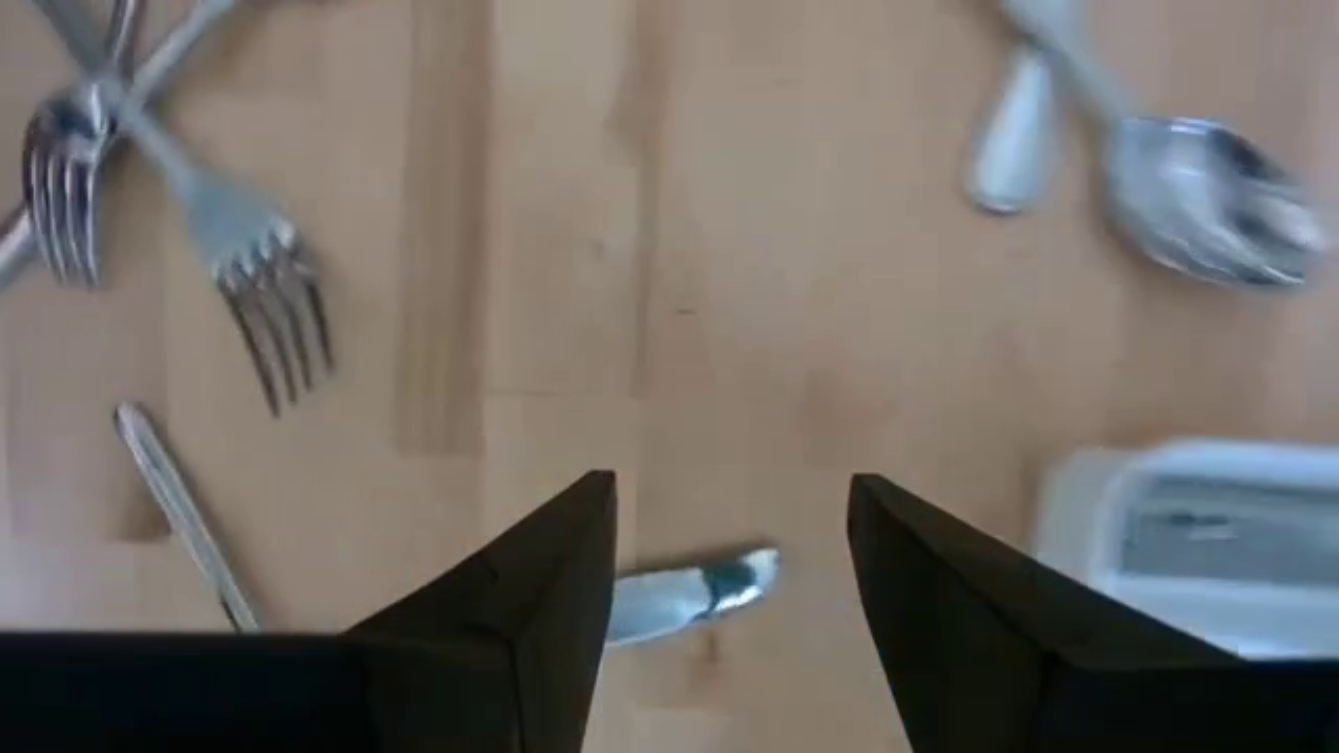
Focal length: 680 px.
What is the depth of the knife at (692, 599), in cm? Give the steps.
Real size ≈ 1.9 cm
Opposite edges: (685, 563), (698, 624)
Apparent size = √((698 - 685)² + (624 - 563)²) = 62 px
Depth = focal length × real size / apparent size = 680 × 1.9 / 62 = 20.8 cm
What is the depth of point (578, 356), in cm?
19.7
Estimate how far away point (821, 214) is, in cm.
19.3
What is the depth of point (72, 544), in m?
0.202
